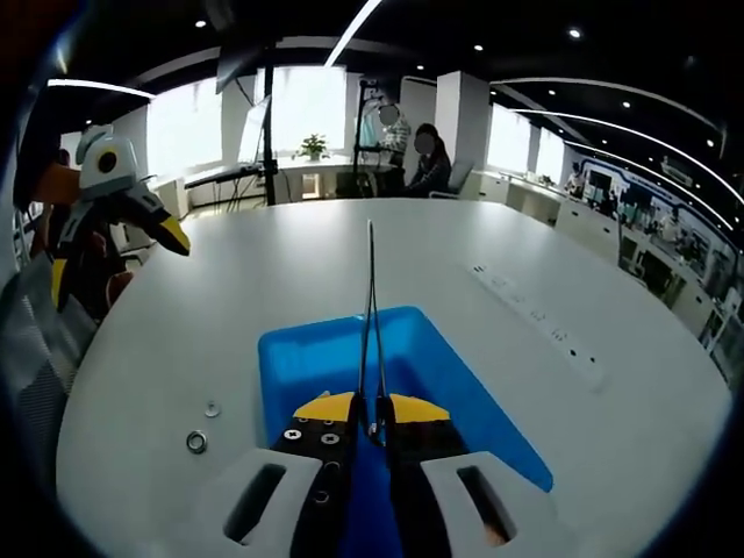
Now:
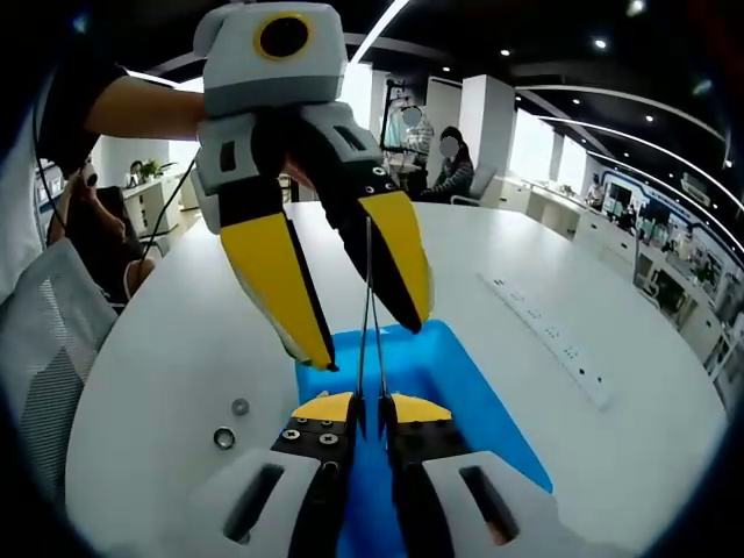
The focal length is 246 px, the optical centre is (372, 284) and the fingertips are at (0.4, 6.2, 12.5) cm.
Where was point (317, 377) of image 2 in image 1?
[286, 373]
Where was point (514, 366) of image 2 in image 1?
[500, 352]
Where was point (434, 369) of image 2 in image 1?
[411, 357]
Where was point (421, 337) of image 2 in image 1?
[396, 326]
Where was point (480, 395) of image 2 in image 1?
[463, 384]
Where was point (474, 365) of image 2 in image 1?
[455, 354]
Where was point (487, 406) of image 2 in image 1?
[472, 395]
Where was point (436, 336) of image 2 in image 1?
[412, 325]
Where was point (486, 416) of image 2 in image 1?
[471, 405]
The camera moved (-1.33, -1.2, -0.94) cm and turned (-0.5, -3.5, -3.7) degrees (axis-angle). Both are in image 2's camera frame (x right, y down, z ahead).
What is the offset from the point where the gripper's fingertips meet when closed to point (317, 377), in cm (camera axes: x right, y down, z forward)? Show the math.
Match in image 1: (286, 373)
Lens distortion: too large to triangulate
Depth by eye ≈ 18.1 cm
Right of the camera ≈ -4.3 cm
Down from the camera ≈ 7.3 cm
Offset = (right, down, depth) − fingertips = (-4.3, 7.3, 18.1) − (0.4, 6.2, 12.5) = (-4.7, 1.1, 5.6) cm
Between the fingers? no
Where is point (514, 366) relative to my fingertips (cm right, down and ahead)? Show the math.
Match in image 1: (500, 352)
Lens distortion: too large to triangulate
Depth by eye ≈ 21.9 cm
Right of the camera ≈ 15.0 cm
Down from the camera ≈ 8.7 cm
Offset = (right, down, depth) − fingertips = (15.0, 8.7, 21.9) − (0.4, 6.2, 12.5) = (14.6, 2.5, 9.4) cm
Between the fingers? no
